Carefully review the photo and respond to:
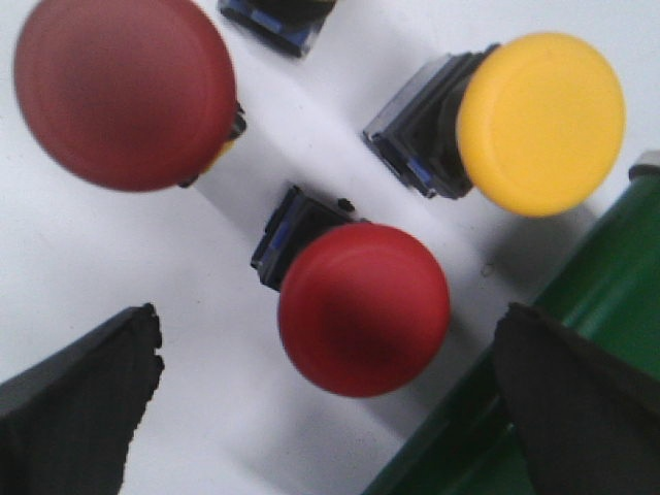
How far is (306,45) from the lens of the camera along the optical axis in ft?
0.494

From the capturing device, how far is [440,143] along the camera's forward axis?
0.131 m

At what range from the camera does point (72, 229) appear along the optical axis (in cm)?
16.5

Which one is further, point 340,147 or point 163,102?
point 340,147

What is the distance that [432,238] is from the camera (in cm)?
19.0

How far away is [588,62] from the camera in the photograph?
0.353 ft

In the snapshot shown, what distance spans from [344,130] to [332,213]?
44 mm

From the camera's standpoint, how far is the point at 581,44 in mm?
108

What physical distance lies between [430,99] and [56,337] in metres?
0.142

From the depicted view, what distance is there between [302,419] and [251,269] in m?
0.062

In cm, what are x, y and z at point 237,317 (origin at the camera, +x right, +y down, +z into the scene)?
(-3.3, 3.3, 18.0)

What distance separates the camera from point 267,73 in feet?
0.552

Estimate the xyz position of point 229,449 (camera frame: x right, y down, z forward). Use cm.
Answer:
(-3.7, 8.3, 18.8)

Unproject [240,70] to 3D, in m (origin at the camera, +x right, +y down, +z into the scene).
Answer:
(-0.030, -0.050, 0.166)

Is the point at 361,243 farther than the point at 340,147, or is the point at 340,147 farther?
the point at 340,147

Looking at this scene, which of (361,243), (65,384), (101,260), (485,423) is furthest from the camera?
(101,260)

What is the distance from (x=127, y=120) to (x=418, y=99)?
0.286 feet

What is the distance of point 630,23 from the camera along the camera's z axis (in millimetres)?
191

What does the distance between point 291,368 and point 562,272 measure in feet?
0.332

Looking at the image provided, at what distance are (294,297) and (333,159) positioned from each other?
0.083m

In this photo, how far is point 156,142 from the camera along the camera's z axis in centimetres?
9.3

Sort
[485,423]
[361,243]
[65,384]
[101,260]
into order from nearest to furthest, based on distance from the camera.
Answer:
[65,384]
[361,243]
[485,423]
[101,260]
